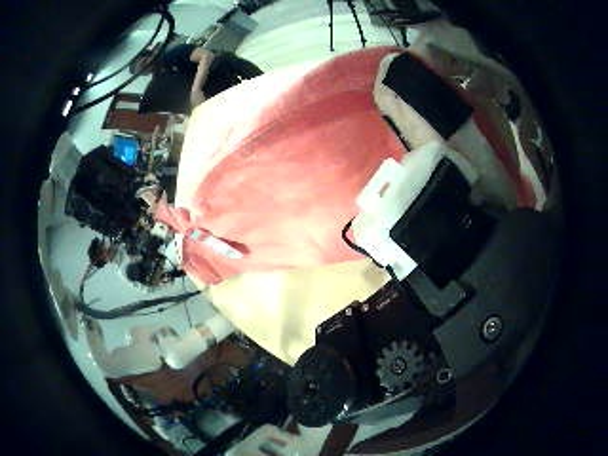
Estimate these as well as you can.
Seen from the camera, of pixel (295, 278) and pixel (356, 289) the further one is pixel (295, 278).
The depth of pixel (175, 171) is 1007 mm.
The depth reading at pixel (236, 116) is 295 mm.
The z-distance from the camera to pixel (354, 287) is 212 mm.
